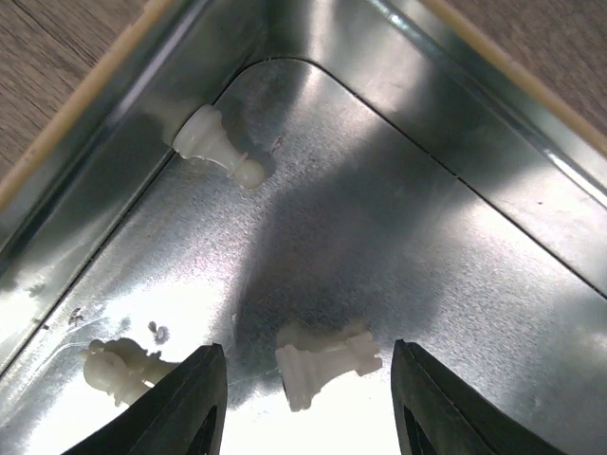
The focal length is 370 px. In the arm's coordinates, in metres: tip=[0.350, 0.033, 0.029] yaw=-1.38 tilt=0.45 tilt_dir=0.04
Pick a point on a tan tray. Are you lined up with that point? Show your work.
Tan tray: at (455, 123)
Where the gripper would land: (308, 359)
Offset right in the picture ≈ 0.034 m
Offset up in the picture ≈ 0.059 m
Picture right, in the arm's axes = (cos(yaw), sin(yaw)) = (cos(-1.38), sin(-1.38)) = (0.190, -0.982)
Picture up, in the arm's axes = (-sin(yaw), cos(yaw)) = (0.982, 0.190)
Move = offset right * picture right + offset up * picture up = 0.034 * (0.190, -0.982) + 0.059 * (0.982, 0.190) = (0.064, -0.022) m
Goal = tip + move = (0.350, 0.033) + (0.064, -0.022) = (0.414, 0.011) m
Distance to move = sqrt(0.064^2 + (-0.022)^2) = 0.068 m
Lined up (within 0.02 m)? 0.068 >= 0.02, so no
